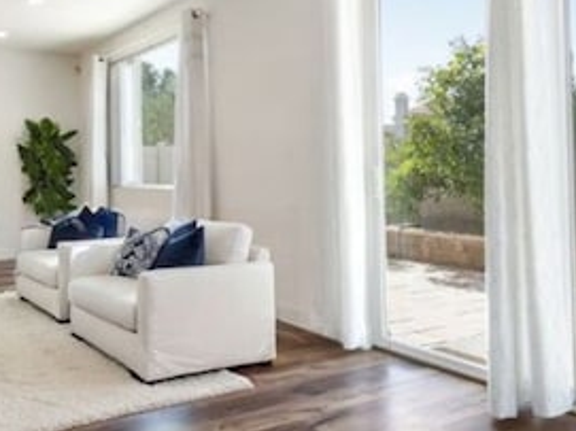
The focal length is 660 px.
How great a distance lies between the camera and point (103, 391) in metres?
3.26

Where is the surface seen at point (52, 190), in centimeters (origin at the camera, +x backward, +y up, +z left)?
(-794, 32, 295)

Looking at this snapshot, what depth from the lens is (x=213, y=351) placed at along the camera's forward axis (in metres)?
3.58

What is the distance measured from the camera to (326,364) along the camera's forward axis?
383 cm

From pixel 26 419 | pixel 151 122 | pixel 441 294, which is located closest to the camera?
pixel 26 419

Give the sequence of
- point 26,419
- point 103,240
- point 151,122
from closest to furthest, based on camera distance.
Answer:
1. point 26,419
2. point 103,240
3. point 151,122

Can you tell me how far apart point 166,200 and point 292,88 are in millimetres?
2346

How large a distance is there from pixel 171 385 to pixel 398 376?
120 cm

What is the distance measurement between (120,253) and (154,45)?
3047 millimetres

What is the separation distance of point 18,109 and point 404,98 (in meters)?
5.60

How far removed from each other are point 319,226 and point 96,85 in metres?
4.31

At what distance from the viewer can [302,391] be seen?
3.36 meters

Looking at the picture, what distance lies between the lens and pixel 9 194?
7.89m

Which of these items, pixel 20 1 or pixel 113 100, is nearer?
pixel 20 1

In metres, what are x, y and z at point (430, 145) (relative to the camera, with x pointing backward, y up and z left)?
(-4.01, 0.43, -0.83)

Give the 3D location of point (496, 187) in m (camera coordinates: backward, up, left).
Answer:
(-3.13, 0.14, -0.94)

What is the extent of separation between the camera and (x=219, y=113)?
214 inches

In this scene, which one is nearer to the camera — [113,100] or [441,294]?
[441,294]

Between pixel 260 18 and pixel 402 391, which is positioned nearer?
pixel 402 391

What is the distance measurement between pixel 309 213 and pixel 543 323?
1861 millimetres

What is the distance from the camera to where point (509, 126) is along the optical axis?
308 cm

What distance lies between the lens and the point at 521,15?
2.99 m

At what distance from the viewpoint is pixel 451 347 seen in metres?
3.90
